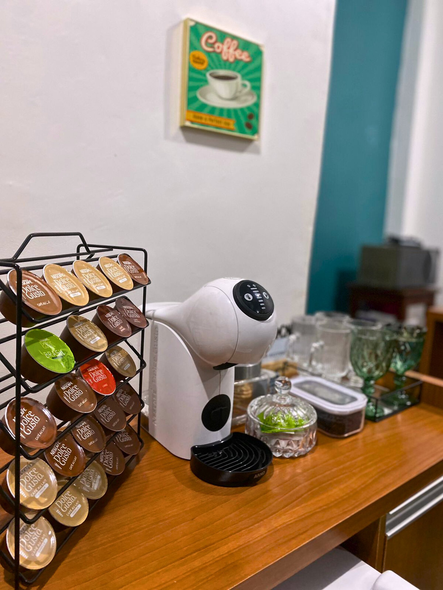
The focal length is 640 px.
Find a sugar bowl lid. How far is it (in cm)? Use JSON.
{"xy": [282, 410], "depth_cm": 105.1}
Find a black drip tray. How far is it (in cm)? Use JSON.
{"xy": [231, 461], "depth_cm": 97.7}
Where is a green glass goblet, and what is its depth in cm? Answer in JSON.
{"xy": [371, 360], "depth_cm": 120.9}
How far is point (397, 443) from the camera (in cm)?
110.2
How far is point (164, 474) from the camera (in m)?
0.97
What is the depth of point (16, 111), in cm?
101.0
